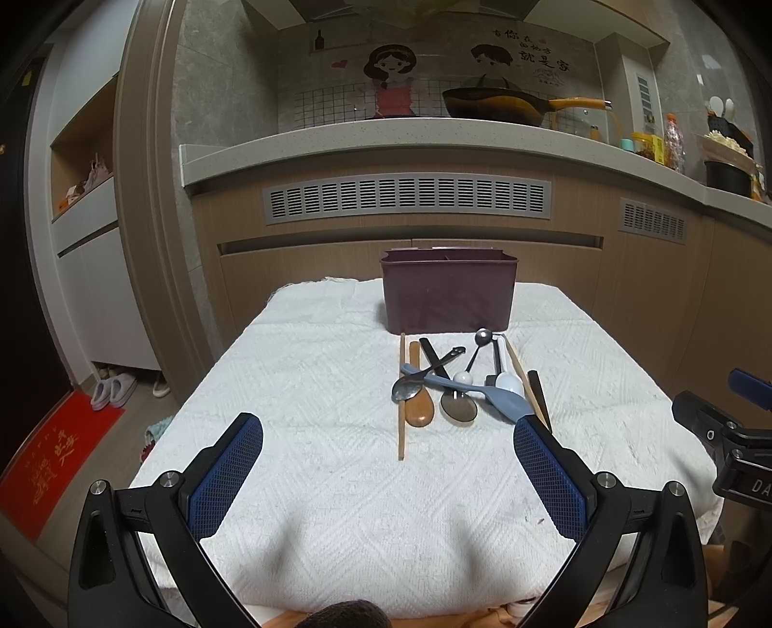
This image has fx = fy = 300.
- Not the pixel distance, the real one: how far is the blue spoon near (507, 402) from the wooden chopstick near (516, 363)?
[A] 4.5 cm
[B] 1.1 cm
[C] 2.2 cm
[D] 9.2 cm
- [D] 9.2 cm
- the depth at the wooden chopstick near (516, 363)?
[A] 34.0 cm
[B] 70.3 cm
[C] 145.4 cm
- [A] 34.0 cm
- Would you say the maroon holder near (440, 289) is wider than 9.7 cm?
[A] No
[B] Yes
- [B] Yes
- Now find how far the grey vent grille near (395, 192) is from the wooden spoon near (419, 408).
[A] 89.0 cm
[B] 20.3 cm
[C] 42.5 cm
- [C] 42.5 cm
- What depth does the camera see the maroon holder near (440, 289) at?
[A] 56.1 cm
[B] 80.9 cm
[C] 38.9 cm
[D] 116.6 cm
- [C] 38.9 cm
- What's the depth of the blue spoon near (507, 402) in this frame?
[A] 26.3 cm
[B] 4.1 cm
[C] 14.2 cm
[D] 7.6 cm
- [A] 26.3 cm
